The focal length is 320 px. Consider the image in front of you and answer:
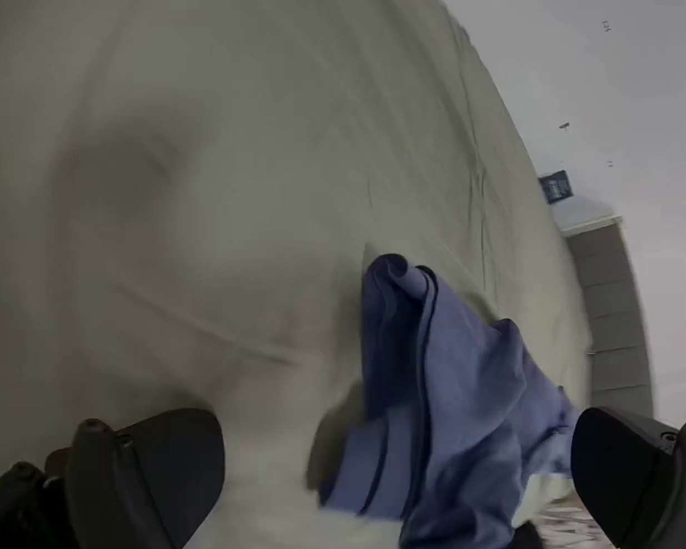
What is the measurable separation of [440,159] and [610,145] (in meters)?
1.23

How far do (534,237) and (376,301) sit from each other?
1.883 feet

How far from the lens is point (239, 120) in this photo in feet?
0.36

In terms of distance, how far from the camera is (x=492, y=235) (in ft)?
1.06

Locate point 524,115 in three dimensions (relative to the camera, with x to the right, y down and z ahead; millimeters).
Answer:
(655, -598, 930)

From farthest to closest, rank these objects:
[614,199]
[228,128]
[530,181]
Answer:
[614,199]
[530,181]
[228,128]

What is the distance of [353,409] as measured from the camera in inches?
5.17

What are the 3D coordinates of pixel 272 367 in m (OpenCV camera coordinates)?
(-0.025, 0.032, 0.107)

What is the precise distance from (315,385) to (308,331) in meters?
0.02

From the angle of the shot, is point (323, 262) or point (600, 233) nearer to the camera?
point (323, 262)

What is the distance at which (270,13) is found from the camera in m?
0.12

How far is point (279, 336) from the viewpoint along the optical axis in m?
0.11

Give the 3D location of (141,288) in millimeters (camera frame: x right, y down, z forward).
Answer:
(-58, 5, 80)

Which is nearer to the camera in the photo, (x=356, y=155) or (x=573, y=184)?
(x=356, y=155)

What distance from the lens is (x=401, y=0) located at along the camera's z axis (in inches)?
10.13

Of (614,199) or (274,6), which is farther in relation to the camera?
(614,199)

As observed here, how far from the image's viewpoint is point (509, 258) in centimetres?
36.7

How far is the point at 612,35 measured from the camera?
21.17 inches

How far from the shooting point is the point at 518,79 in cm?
82.5

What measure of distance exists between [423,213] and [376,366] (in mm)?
114

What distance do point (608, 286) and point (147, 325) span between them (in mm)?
1473

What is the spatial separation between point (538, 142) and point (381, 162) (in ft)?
3.95

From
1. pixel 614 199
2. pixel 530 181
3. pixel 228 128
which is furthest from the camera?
pixel 614 199
